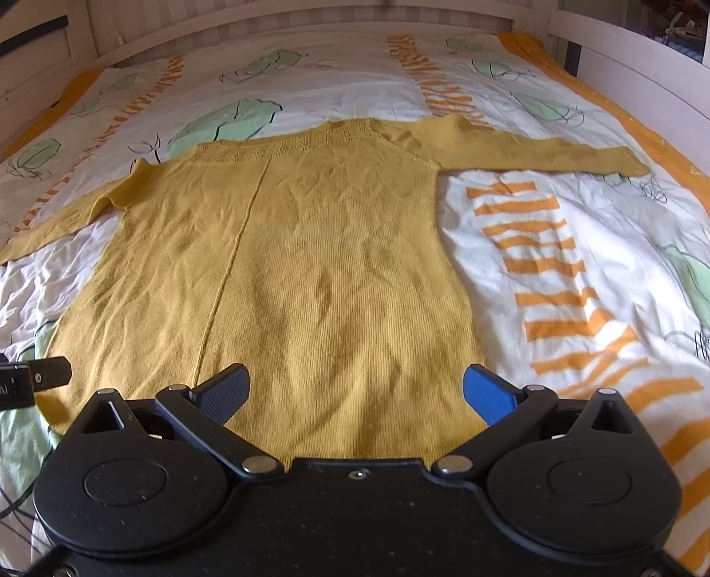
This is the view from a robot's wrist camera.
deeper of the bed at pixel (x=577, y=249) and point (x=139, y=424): The bed at pixel (x=577, y=249)
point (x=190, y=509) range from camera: 4 cm
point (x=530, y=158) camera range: 37 cm
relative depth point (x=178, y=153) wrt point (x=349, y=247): 19 cm
